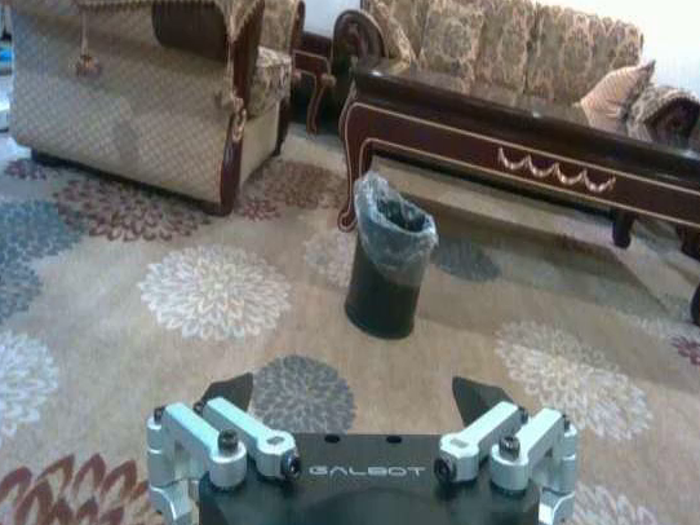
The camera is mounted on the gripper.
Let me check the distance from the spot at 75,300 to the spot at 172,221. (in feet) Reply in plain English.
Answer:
The 3D distance between the spot at 75,300 and the spot at 172,221 comes to 1.6 feet.
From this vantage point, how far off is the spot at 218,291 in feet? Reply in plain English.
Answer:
Along the camera's viewing axis, the spot at 218,291 is 4.2 feet out.
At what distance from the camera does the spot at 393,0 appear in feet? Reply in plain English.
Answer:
In this image, the depth of the spot at 393,0 is roughly 10.2 feet.
